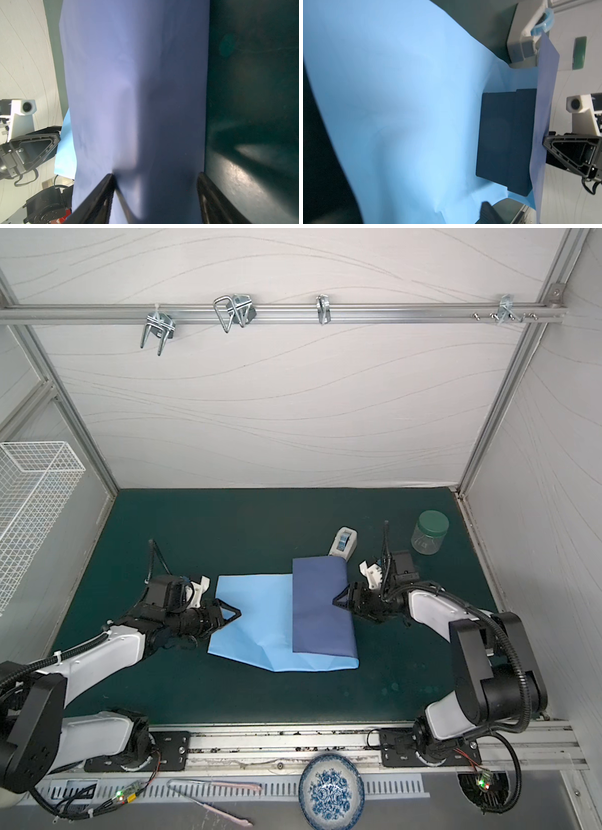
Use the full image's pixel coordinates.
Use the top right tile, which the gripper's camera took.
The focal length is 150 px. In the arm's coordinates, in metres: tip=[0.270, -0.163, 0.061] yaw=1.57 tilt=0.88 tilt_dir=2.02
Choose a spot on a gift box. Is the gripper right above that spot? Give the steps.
Gift box: pixel (503, 140)
Going straight down, the gripper lands at: (391, 184)
Offset right in the picture ≈ 0.149 m
Offset up in the picture ≈ 0.017 m
Picture right, in the arm's axes = (cos(yaw), sin(yaw)) = (cos(1.57), sin(1.57)) = (0.001, 1.000)
Picture up, in the arm's axes = (-sin(yaw), cos(yaw)) = (-1.000, 0.001)
Move = offset right · picture right + offset up · picture up = 0.149 · (0.001, 1.000) + 0.017 · (-1.000, 0.001) = (-0.017, 0.149) m
Goal = tip + move = (0.270, -0.163) + (-0.017, 0.149) = (0.253, -0.014) m
Length of the move = √((-0.017)² + 0.149²) = 0.150 m
Lined up (within 0.02 m)? 0.150 ≥ 0.02, so no
